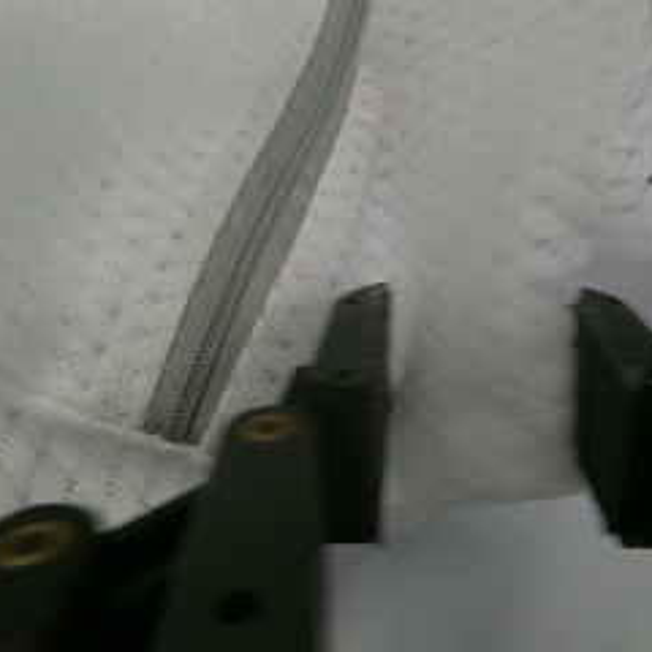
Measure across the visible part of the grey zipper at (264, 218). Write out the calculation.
True size ~ 1.6 cm
Endpoints: (233, 204), (297, 234)
Size in pixels = sqrt((297 - 233)**2 + (234 - 204)**2) = 71 px
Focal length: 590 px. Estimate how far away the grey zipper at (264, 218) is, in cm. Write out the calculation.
Distance from the camera = focal length * true size / size in pixels = 590 * 1.6 / 71 = 13.3 cm
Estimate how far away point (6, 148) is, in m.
0.137
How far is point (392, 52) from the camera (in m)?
0.162
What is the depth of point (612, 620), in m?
0.132
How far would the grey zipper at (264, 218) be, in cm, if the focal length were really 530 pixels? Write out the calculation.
Distance from the camera = focal length * true size / size in pixels = 530 * 1.6 / 71 = 11.9 cm
